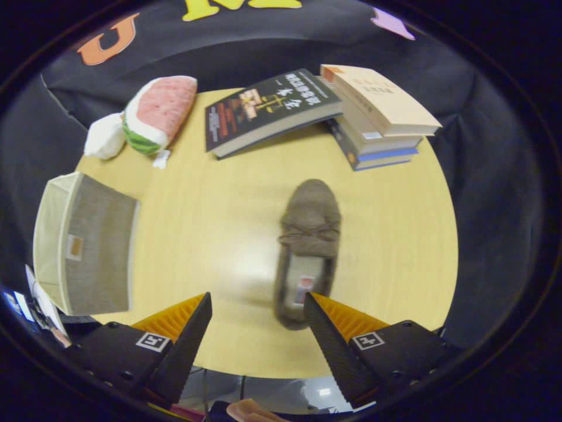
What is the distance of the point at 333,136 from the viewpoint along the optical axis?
0.367 m

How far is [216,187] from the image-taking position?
13.23 inches

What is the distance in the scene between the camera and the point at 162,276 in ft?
0.891

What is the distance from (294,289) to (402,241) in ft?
0.717

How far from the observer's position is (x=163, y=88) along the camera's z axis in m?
0.296

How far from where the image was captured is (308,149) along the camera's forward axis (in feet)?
1.187

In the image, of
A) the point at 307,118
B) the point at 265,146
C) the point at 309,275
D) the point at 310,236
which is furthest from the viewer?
the point at 265,146

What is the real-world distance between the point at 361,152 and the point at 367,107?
9.8 centimetres

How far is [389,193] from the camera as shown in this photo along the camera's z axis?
0.320 meters

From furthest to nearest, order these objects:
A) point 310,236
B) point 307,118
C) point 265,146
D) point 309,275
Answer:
point 265,146 → point 307,118 → point 309,275 → point 310,236

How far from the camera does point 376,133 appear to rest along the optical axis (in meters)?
0.256

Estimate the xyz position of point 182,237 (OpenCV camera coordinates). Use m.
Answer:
(-0.172, 0.054, 0.298)

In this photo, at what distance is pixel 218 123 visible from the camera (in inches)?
13.06

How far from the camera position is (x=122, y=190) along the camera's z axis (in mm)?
331

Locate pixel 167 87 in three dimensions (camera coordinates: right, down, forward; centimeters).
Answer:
(-27.0, -36.1, 30.3)

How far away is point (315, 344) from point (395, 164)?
420mm

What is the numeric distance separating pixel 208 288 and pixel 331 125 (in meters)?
0.431

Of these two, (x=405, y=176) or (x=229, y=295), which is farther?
(x=405, y=176)

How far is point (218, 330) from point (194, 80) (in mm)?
694

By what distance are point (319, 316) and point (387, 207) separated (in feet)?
0.929

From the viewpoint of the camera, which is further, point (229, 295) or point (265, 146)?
point (265, 146)

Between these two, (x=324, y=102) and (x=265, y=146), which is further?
(x=265, y=146)

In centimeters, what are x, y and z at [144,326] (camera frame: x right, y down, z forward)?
(-7.5, 7.5, 6.4)
